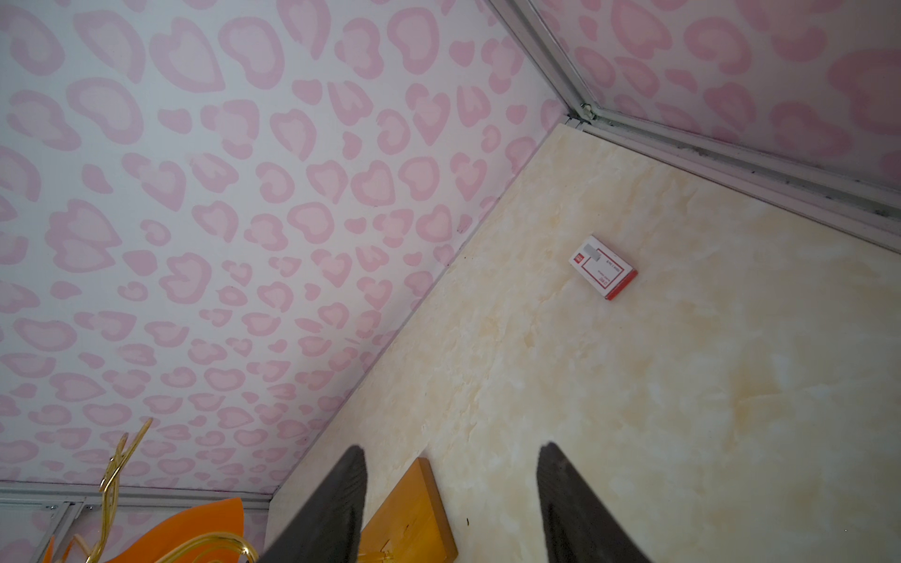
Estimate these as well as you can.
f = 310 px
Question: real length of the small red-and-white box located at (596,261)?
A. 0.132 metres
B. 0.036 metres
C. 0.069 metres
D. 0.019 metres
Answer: C

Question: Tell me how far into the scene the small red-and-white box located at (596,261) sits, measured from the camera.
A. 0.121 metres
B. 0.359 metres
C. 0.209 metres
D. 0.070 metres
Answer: B

